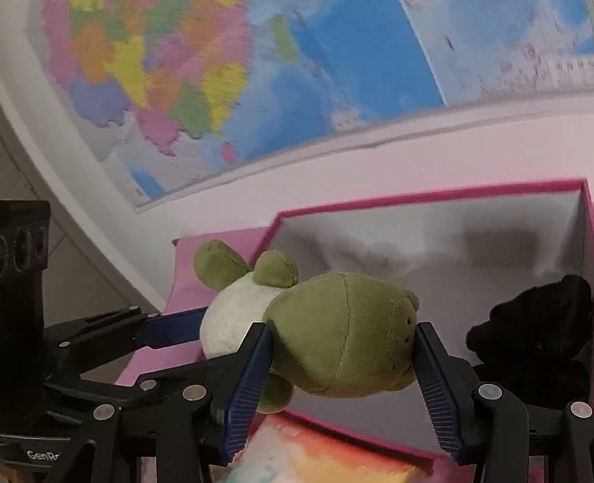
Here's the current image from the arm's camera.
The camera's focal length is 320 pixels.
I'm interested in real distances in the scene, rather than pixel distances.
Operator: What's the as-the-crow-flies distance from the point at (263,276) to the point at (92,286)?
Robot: 1444 mm
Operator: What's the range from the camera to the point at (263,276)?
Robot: 153 mm
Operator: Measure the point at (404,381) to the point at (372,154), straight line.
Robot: 224 mm
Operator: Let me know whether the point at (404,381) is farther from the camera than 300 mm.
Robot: No
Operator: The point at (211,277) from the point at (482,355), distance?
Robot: 173 mm
